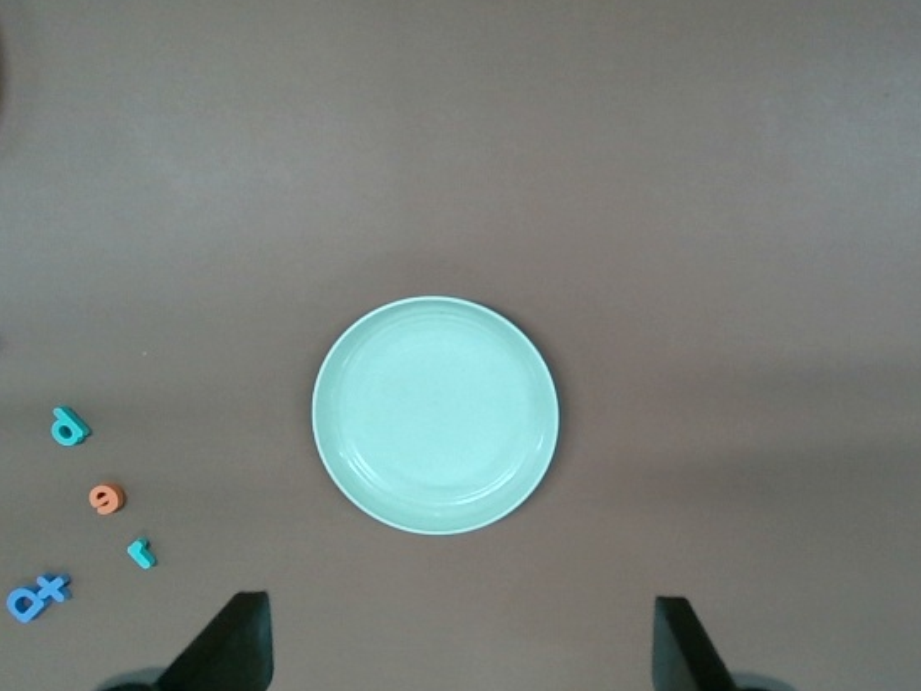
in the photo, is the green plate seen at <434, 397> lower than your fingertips No
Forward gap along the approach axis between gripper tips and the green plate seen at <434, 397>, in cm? Around 38 cm
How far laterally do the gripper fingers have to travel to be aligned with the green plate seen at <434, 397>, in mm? Left by 50 mm
